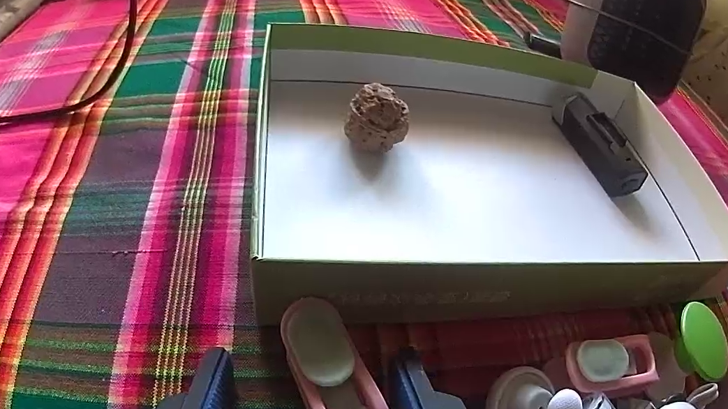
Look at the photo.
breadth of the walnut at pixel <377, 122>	3 centimetres
